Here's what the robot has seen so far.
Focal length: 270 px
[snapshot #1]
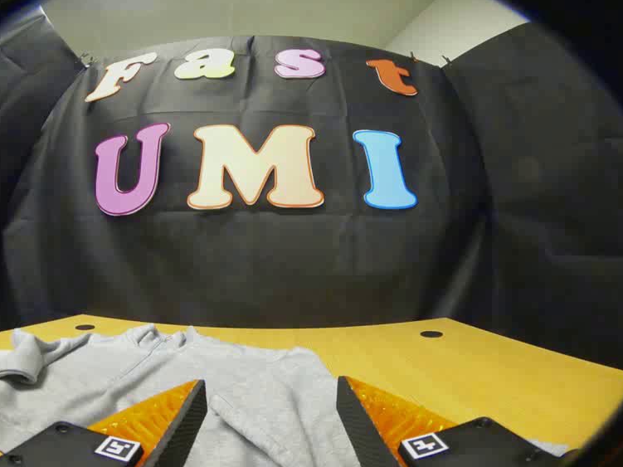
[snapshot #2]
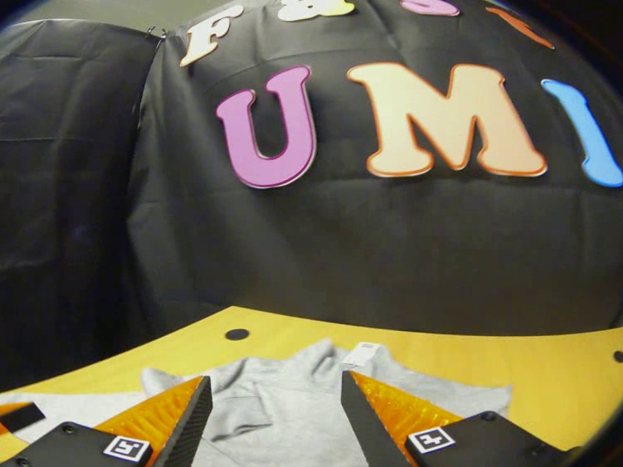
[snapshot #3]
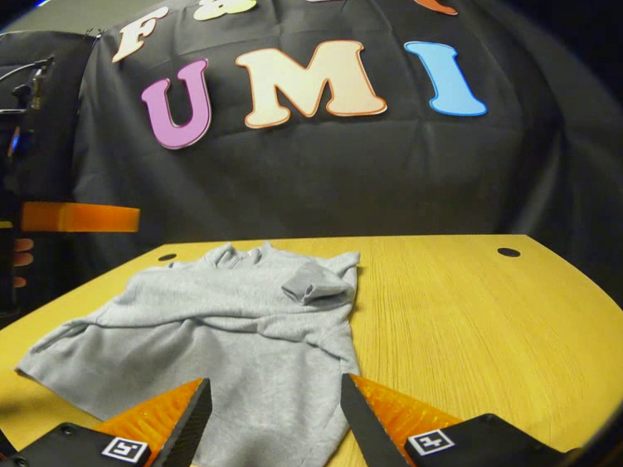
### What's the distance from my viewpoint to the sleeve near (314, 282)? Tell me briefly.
Approximately 377 millimetres.

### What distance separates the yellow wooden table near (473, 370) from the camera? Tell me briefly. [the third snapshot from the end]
The depth is 314 millimetres.

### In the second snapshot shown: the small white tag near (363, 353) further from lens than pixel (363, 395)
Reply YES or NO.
YES.

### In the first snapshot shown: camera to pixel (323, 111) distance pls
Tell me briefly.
Its depth is about 781 millimetres.

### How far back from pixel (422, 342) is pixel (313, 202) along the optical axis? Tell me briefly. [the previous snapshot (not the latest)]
Just about 125 millimetres.

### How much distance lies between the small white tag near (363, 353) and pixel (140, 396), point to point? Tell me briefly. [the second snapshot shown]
Roughly 387 millimetres in a straight line.

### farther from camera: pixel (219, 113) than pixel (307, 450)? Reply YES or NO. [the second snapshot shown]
YES.

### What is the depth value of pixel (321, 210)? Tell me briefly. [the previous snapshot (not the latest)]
About 573 millimetres.

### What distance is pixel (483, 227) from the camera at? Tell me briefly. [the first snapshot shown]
Pixel (483, 227) sits about 795 millimetres away.

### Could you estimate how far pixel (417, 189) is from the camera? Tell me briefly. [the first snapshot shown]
Roughly 771 millimetres from the viewpoint.

